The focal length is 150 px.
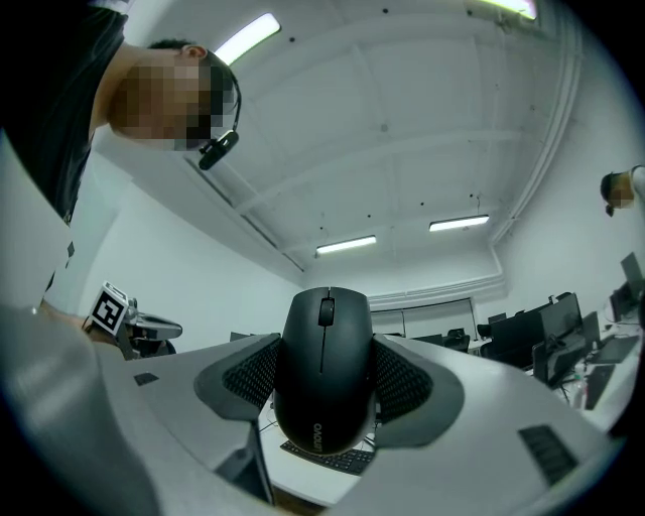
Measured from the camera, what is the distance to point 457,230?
3.06 meters

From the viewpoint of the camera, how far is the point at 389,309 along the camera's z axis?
12.323 ft

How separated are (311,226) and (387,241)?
1.88 m

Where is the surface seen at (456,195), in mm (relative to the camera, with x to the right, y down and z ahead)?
(2518, -1230, 2287)

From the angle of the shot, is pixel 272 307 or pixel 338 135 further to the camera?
pixel 272 307

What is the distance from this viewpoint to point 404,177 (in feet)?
7.31

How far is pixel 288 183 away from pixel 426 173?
2306mm

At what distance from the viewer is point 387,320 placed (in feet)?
12.12

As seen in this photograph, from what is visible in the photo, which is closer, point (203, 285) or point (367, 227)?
point (203, 285)

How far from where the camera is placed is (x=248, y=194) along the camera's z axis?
2640 millimetres

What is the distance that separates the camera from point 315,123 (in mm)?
1628

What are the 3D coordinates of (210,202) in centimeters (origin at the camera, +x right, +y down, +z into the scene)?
(-208.1, -101.8, 226.8)

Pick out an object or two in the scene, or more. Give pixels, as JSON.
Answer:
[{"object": "black mouse", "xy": [324, 368]}]

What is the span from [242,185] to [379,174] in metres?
2.45

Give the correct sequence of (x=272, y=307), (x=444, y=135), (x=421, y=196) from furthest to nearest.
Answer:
(x=272, y=307)
(x=421, y=196)
(x=444, y=135)

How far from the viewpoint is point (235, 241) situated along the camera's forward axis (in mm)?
2680

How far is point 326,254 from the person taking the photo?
427.5cm

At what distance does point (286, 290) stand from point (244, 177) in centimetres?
271.7
